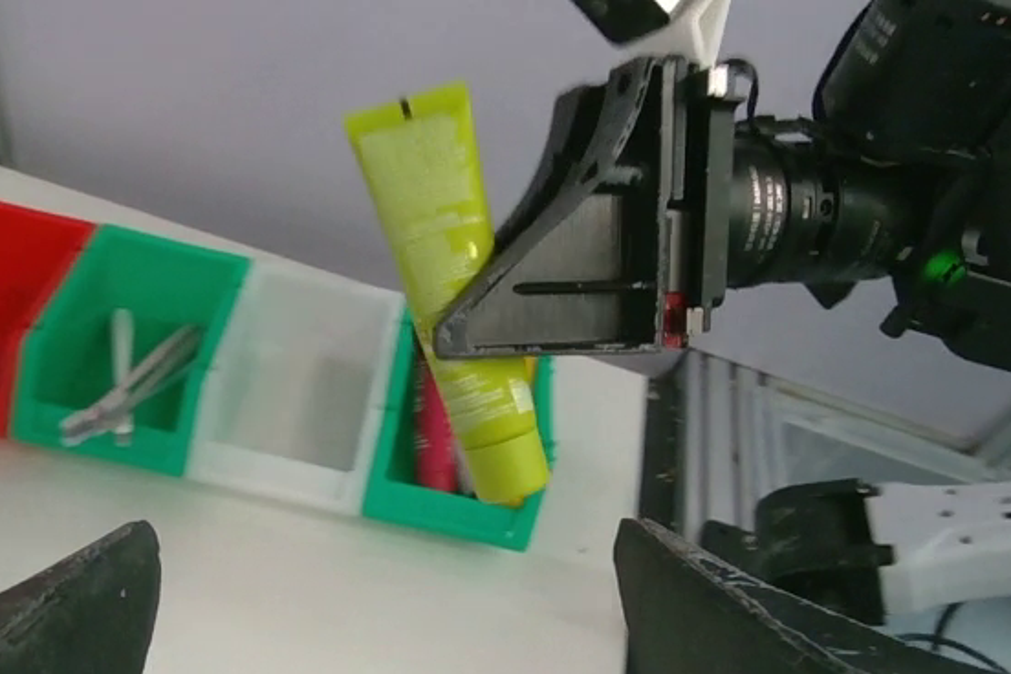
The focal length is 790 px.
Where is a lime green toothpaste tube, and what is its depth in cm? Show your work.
Location: (411, 136)
Endpoints: (403, 100), (522, 496)
Size in the image = sqrt((522 - 403)**2 + (496 - 100)**2) = 413 px
Actual size ~ 14.7 cm
Distance = focal length * actual size / size in the image = 790 * 14.7 / 413 = 28.1 cm
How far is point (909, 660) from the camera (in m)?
0.08
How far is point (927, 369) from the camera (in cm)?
72.4
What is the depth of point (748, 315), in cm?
73.4
